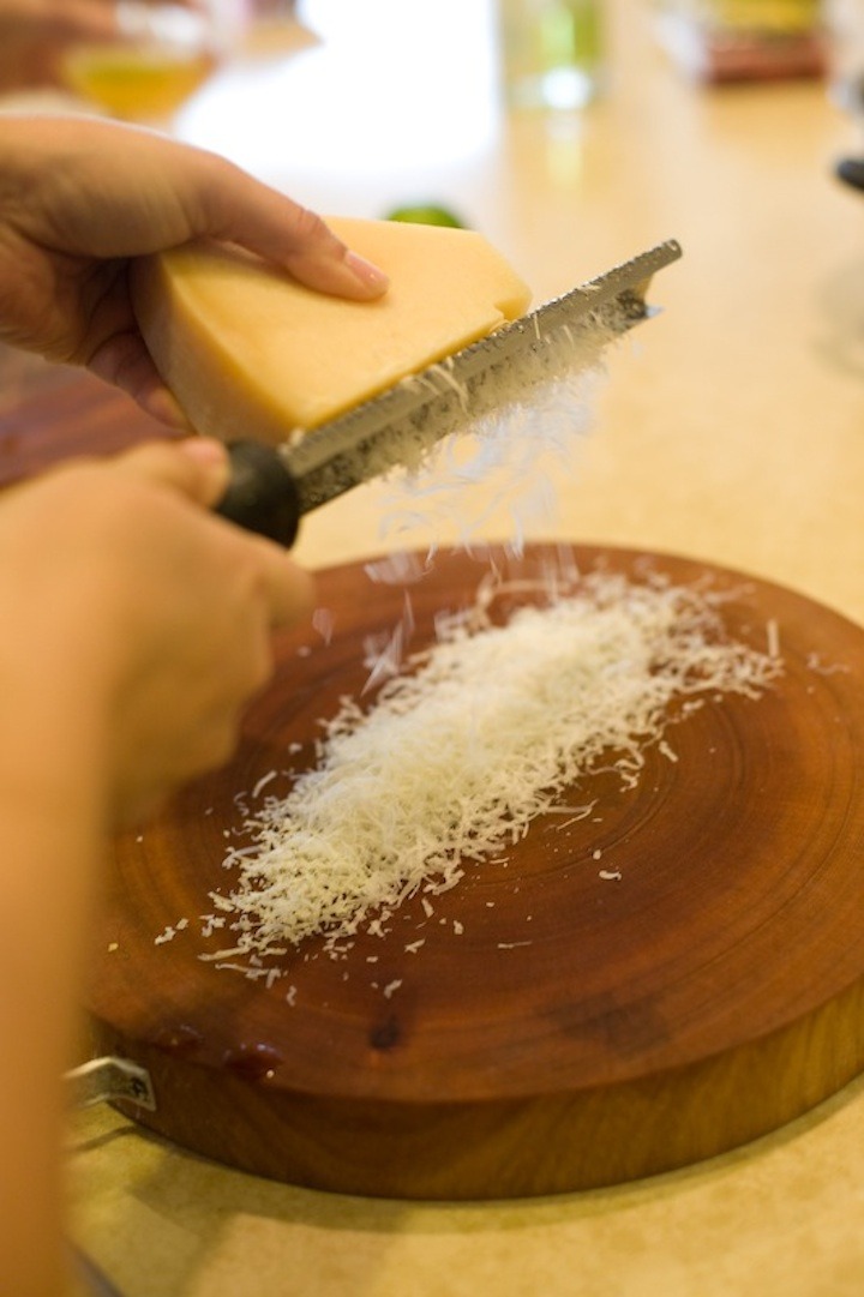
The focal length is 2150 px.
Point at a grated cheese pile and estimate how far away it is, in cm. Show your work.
Location: (478, 751)
Opposite edges: (225, 911), (719, 599)
Span in the image = sqrt((719 - 225)^2 + (911 - 599)^2) = 584 px
Real span ≈ 18.3 cm
Depth = focal length * real span / span in the image = 2150 * 18.3 / 584 = 67.4 cm
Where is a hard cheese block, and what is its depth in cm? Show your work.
Location: (313, 335)
Opposite edges: (154, 354), (527, 288)
Span in the image = sqrt((527 - 154)^2 + (354 - 288)^2) = 379 px
Real span ≈ 11.3 cm
Depth = focal length * real span / span in the image = 2150 * 11.3 / 379 = 64.1 cm
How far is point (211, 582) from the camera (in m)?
0.500
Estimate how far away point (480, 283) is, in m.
0.657
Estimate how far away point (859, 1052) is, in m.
0.584
